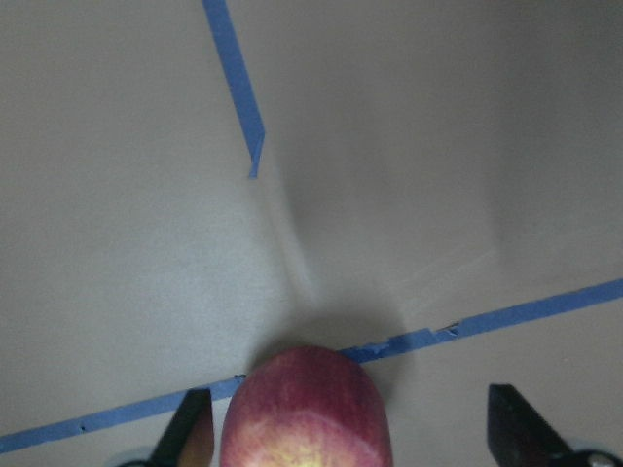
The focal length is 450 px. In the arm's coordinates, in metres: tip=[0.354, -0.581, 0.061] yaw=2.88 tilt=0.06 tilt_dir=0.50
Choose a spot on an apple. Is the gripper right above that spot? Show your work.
Apple: pixel (308, 409)
Where the gripper would land: (343, 330)
Offset right in the image ≈ -0.015 m
Offset up in the image ≈ -0.012 m
Image right, in the arm's axes = (cos(yaw), sin(yaw)) = (cos(2.88), sin(2.88)) = (-0.966, 0.259)
Image up, in the arm's axes = (-sin(yaw), cos(yaw)) = (-0.259, -0.966)
Move = offset right × image right + offset up × image up = -0.015 × (-0.966, 0.259) + (-0.012) × (-0.259, -0.966) = (0.018, 0.008) m
Goal = tip + move = (0.354, -0.581) + (0.018, 0.008) = (0.372, -0.573) m
Length of the move = √(0.018² + 0.008²) = 0.01970 m
Lined up (within 0.02 m)? 0.01970 < 0.02, so yes
